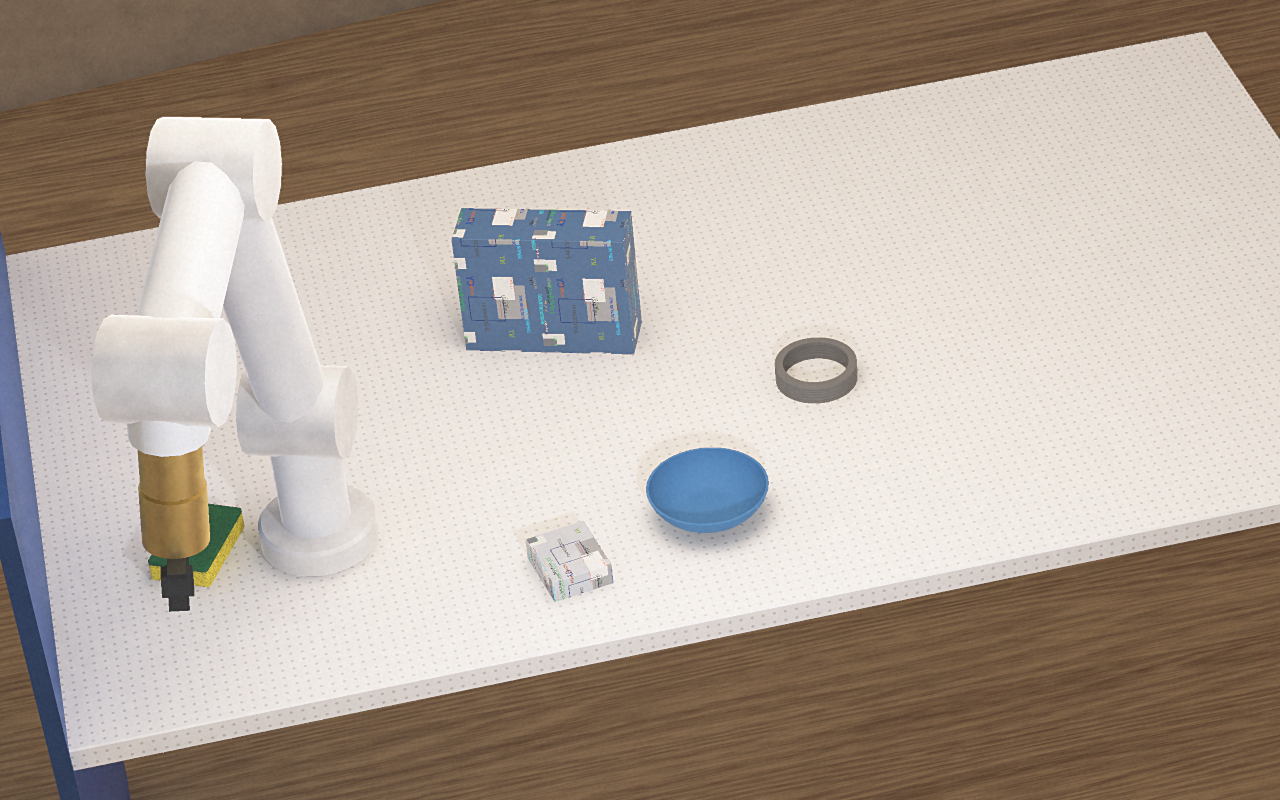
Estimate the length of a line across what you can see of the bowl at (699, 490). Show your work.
Real span ≈ 13.3 cm
Opposite edges: (646, 490), (767, 490)
Span in pixels = 767 − 646 = 121 px
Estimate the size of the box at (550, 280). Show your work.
Real span ≈ 21.0 cm
Opposite edges: (457, 279), (637, 282)
Span in pixels = √((637 − 457)² + (282 − 279)²) = 180 px
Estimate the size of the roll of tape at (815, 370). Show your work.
Real span ≈ 9.3 cm
Opposite edges: (775, 370), (856, 370)
Span in pixels = 856 − 775 = 81 px
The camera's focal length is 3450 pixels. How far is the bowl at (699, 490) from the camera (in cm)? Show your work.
Distance from the camera = focal length × real span / span in pixels = 3450 × 13.3 / 121 = 379.2 cm
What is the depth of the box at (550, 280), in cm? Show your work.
Distance from the camera = focal length × real span / span in pixels = 3450 × 21.0 / 180 = 402.5 cm
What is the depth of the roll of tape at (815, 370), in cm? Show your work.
Distance from the camera = focal length × real span / span in pixels = 3450 × 9.3 / 81 = 396.1 cm
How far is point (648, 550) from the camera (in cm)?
376.2
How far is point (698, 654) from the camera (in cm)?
497.7
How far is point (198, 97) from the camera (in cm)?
628.1
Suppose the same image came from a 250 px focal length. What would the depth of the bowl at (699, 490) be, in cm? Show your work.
Distance from the camera = focal length × real span / span in pixels = 250 × 13.3 / 121 = 27.5 cm
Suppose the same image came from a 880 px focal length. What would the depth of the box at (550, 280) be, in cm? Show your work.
Distance from the camera = focal length × real span / span in pixels = 880 × 21.0 / 180 = 102.7 cm
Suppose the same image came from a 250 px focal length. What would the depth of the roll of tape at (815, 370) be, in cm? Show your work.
Distance from the camera = focal length × real span / span in pixels = 250 × 9.3 / 81 = 28.7 cm
